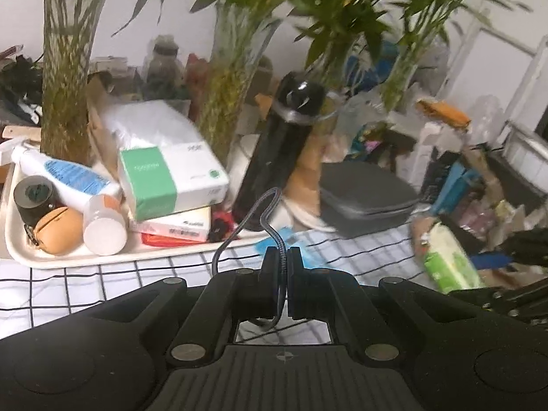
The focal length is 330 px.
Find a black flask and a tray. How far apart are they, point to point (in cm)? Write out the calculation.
Black flask: pixel (298, 102), depth ~ 39.4 cm
Tray: pixel (21, 249), depth ~ 29.1 cm
Offset across the image ~ 37.7 cm
Depth offset = 39.4 - 29.1 = 10.3 cm
Distance = sqrt(offset across the image**2 + depth offset**2) = sqrt(37.7**2 + 10.3**2) = 39.1 cm
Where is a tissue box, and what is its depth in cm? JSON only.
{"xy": [163, 181], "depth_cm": 38.2}
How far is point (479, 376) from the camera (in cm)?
4.5
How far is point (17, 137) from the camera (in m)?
0.41
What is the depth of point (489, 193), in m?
0.63
